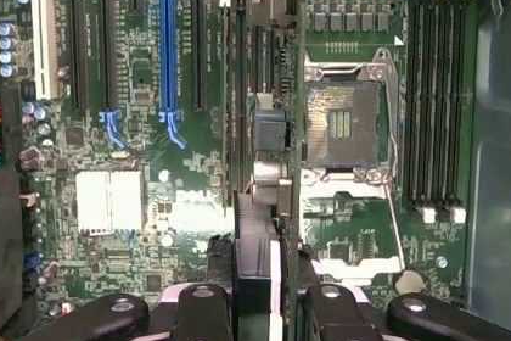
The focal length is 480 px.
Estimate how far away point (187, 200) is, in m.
0.332
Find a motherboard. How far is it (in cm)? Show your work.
Location: (140, 224)
Endpoints: (24, 107), (472, 85)
Size in pixels = √((472 - 24)² + (107 - 85)²) = 449 px
Physical size ≈ 30.2 cm
Distance from the camera = focal length × physical size / size in pixels = 480 × 30.2 / 449 = 32.3 cm
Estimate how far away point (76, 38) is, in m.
0.313
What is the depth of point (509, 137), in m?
0.284
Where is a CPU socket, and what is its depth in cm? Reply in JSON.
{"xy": [344, 113], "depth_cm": 32.3}
